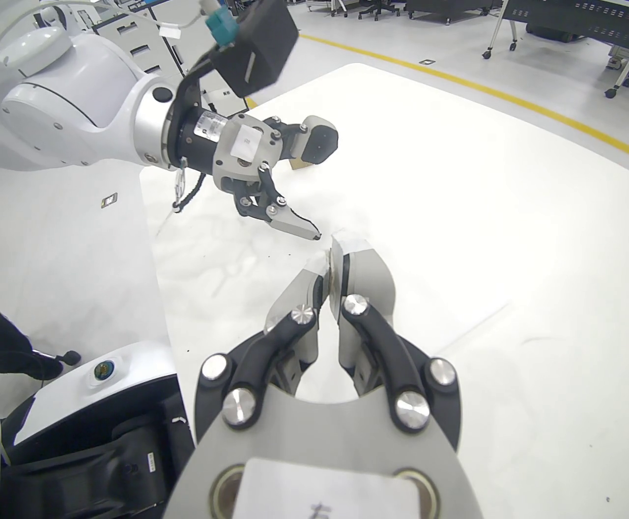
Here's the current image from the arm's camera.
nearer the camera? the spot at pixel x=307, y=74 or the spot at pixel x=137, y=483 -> the spot at pixel x=137, y=483
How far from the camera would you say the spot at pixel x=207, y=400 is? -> 63 millimetres
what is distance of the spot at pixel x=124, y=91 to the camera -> 180 millimetres
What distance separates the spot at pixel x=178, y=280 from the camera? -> 314 millimetres
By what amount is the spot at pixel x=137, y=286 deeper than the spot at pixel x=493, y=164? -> 1164 millimetres
